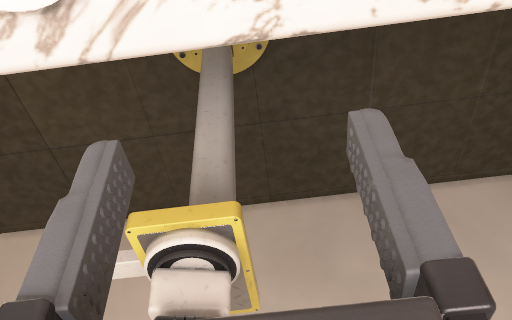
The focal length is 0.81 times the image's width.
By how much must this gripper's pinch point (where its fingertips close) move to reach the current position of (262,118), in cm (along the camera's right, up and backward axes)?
(3.3, 16.6, -158.6)

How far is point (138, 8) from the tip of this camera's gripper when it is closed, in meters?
0.374

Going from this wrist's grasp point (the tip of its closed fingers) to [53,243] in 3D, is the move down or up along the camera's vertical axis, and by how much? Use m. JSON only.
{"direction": "down", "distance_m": 0.024}

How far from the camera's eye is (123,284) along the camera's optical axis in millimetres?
1822

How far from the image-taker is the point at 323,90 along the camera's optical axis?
5.377ft

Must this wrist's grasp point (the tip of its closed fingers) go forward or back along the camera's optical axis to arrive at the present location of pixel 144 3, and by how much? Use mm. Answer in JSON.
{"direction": "forward", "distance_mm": 313}

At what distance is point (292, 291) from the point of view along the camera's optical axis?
5.598ft

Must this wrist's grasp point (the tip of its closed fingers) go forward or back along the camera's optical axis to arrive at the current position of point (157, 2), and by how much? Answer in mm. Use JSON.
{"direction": "forward", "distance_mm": 313}

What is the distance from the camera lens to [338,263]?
1.777m

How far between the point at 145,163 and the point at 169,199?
0.253m

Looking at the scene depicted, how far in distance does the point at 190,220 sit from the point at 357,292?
4.263 ft

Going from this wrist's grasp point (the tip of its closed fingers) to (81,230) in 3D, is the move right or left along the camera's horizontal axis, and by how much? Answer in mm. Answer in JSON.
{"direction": "left", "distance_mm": 36}

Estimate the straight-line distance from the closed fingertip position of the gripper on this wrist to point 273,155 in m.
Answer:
1.731

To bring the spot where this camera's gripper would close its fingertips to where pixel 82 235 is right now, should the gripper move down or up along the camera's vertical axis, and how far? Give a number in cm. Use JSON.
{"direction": "down", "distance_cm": 2.3}

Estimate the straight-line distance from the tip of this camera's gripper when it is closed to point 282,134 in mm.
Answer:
1657

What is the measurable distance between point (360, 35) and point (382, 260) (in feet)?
4.939

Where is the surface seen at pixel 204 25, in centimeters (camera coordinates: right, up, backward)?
(-5.7, 15.0, -46.4)

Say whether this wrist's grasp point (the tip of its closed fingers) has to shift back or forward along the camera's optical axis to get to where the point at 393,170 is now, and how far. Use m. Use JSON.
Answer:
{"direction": "back", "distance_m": 0.028}

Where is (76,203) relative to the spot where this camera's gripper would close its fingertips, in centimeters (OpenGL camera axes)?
(-4.0, -1.6, 2.4)

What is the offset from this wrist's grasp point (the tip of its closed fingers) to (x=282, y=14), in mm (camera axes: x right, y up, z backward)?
(35, 156, -330)
